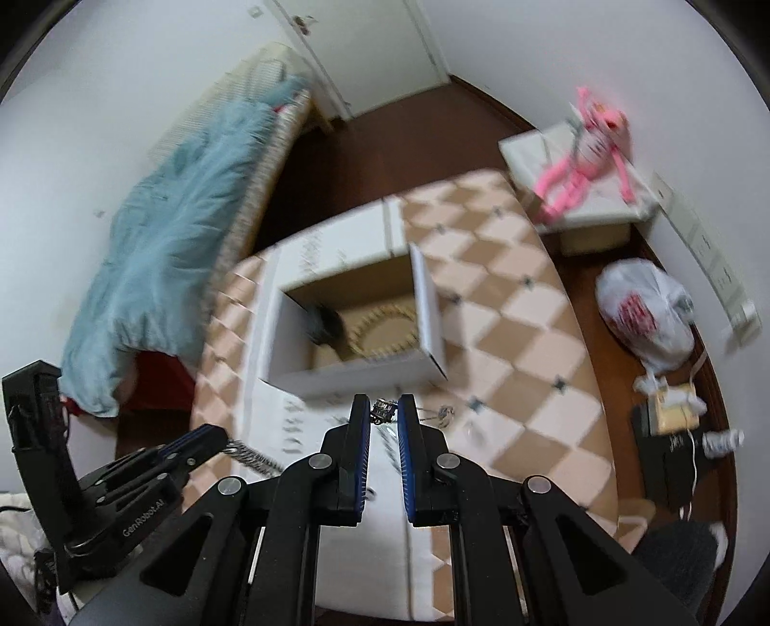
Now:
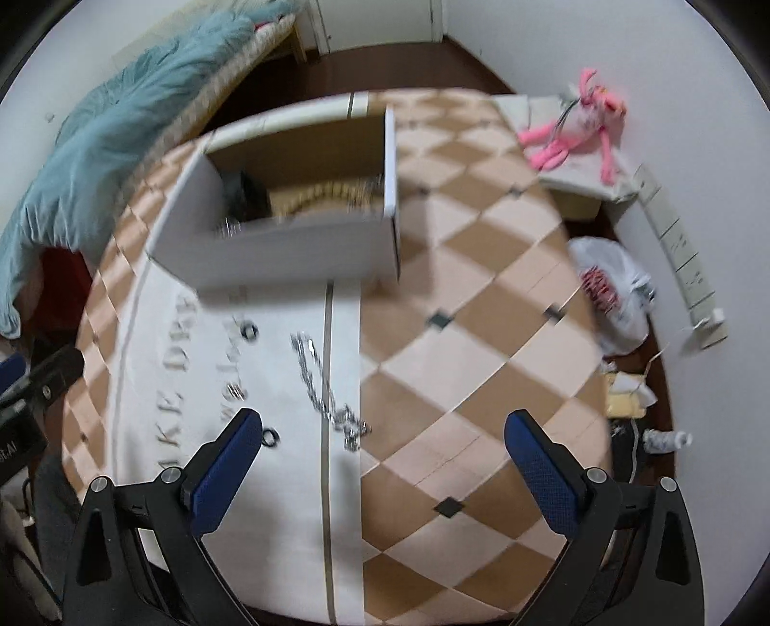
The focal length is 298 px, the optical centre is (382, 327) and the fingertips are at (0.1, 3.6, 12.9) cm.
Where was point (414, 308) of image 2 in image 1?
[458, 398]
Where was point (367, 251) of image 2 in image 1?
[419, 371]
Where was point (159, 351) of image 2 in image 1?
[276, 441]
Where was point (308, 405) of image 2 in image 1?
[392, 470]
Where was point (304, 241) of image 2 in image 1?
[376, 371]
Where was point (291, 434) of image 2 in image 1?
[383, 490]
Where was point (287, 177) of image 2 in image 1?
[351, 300]
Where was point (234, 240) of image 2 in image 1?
[327, 375]
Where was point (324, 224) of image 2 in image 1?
[388, 364]
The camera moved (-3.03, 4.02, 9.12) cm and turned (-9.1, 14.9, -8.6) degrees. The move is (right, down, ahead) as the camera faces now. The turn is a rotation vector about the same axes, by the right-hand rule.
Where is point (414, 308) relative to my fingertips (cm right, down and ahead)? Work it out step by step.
In image 1: (458, 398)
Lens distortion: too large to triangulate
Depth by eye ≈ 19.7 cm
Right of the camera = (x − centre x) × depth ÷ focal length = (414 − 382) × 19.7 ÷ 298 = 2.1 cm
Down from the camera = (y − centre y) × depth ÷ focal length = (308 − 327) × 19.7 ÷ 298 = -1.3 cm
From the fingertips = (right, down, depth) − fingertips = (2.1, -1.3, 19.7) − (0.1, 3.6, 12.9) = (2.0, -4.9, 6.8) cm
Would the fingertips close on that exact spot? no
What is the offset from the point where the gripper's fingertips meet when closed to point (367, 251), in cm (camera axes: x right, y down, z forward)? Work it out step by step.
In image 1: (419, 371)
Lens distortion: small
Corrected for the turn = (419, 371) rotated by (9.1, -14.9, 8.6) degrees = (338, 322)
Shift in y = 322 − 251 = 71 px
Pixels from centre = 322 − 327 = -5 px
Depth = (focal length × move down − pixels from centre × move ahead) ÷ shift = (298 × 4.02 − (-5) × 9.12) ÷ 71 = (1197.96 − (-45.6)) ÷ 71 = 1243.56 ÷ 71 = 17.5 cm
Right of the camera = (x − centre x) × depth ÷ focal length = (367 − 382) × 17.5 ÷ 298 = -0.9 cm
Down from the camera = (y − centre y) × depth ÷ focal length = (251 − 327) × 17.5 ÷ 298 = -4.5 cm
From the fingertips = (right, down, depth) − fingertips = (-0.9, -4.5, 17.5) − (0.1, 3.6, 12.9) = (-1.0, -8.1, 4.6) cm
Would the fingertips close on that exact spot? no
